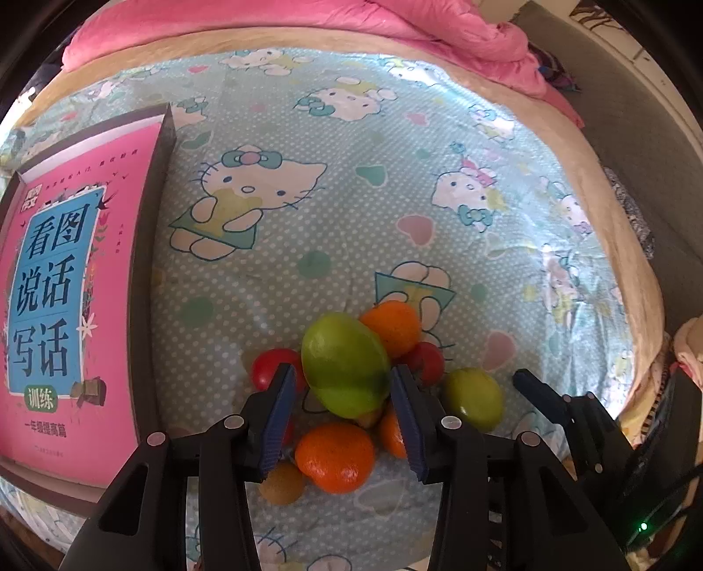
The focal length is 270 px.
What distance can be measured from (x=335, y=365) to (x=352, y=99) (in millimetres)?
292

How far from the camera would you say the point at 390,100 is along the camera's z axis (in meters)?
0.268

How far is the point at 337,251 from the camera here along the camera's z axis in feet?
0.602

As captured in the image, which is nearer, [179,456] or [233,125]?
[179,456]

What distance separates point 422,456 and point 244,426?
53 millimetres

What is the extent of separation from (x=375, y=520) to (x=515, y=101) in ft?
2.794

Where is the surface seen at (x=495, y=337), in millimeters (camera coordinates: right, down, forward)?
(119, 30, 192)

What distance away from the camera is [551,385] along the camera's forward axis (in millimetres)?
186

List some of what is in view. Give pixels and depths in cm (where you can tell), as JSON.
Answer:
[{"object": "shallow dark box", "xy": [145, 264], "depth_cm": 13.3}, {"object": "pink book", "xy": [66, 286]}, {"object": "small brownish fruit", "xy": [281, 486], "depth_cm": 11.8}, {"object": "large green fruit", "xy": [347, 365], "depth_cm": 12.1}, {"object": "cartoon-cat bedsheet", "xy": [352, 176], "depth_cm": 20.8}]

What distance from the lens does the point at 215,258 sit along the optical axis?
15.8 centimetres

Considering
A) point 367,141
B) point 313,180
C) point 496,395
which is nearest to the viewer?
point 496,395

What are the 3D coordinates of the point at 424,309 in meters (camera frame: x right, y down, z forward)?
(0.056, 0.006, 0.188)

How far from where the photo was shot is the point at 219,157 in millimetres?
184

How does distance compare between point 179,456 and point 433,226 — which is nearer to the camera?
point 179,456

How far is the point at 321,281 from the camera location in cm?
17.4

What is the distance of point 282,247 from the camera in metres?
0.173

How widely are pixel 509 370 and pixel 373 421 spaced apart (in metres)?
0.122

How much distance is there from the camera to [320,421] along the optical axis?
0.149 meters
